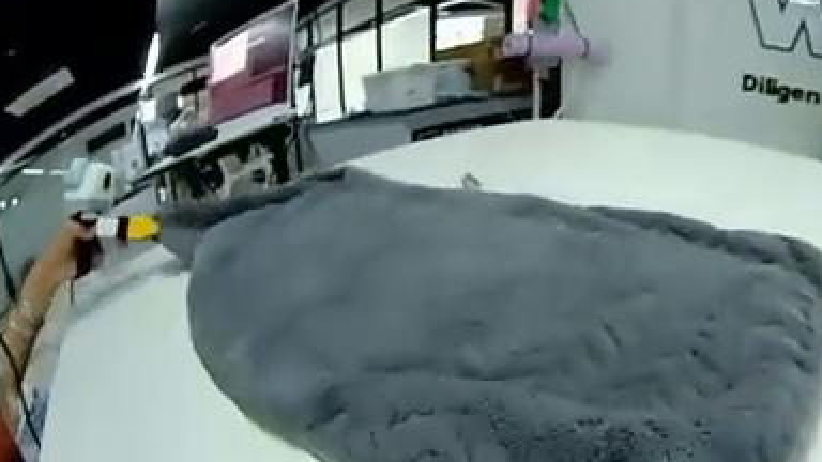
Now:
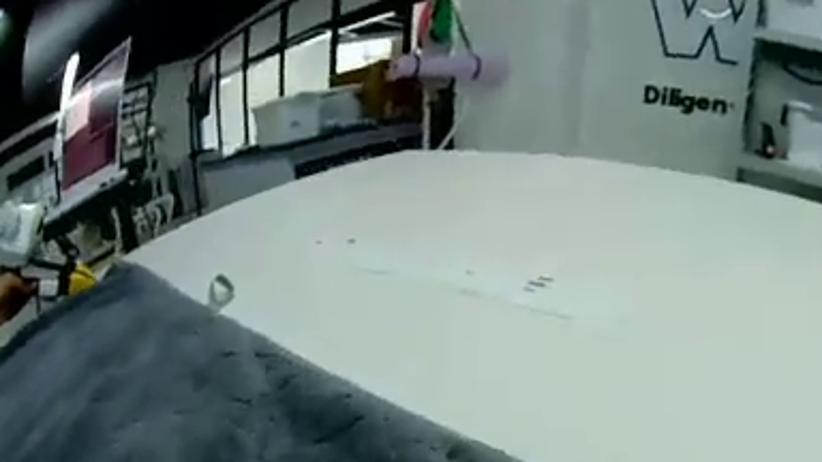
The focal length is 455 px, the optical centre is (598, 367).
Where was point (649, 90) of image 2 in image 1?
[748, 79]
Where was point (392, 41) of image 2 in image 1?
[486, 20]
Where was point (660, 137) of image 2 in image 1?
[758, 124]
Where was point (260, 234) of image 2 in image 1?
[461, 164]
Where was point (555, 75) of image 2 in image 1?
[659, 60]
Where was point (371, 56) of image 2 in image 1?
[464, 34]
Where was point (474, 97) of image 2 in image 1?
[581, 76]
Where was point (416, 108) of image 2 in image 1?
[526, 83]
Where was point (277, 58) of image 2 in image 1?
[373, 32]
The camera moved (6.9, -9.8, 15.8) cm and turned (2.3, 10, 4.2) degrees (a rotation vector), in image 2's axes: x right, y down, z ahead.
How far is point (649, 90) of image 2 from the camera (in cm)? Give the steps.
In image 1: (748, 79)
Lens distortion: too large to triangulate
Depth ≈ 209.5 cm
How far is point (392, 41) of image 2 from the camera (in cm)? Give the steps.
In image 1: (486, 20)
Lens distortion: too large to triangulate
Depth ≈ 284.9 cm
